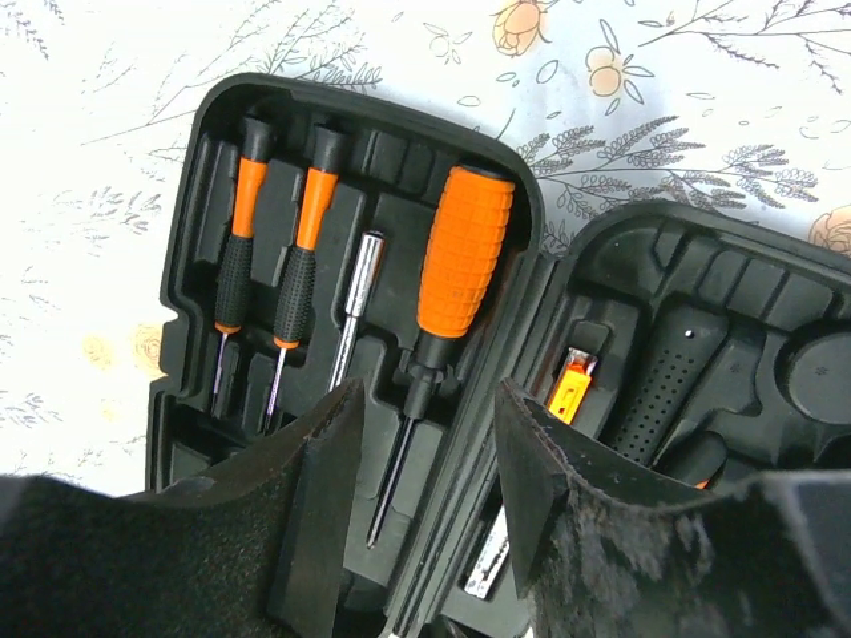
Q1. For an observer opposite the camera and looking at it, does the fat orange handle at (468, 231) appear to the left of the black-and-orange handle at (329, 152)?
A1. yes

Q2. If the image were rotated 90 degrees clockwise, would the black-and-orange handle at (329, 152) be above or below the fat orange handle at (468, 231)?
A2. above

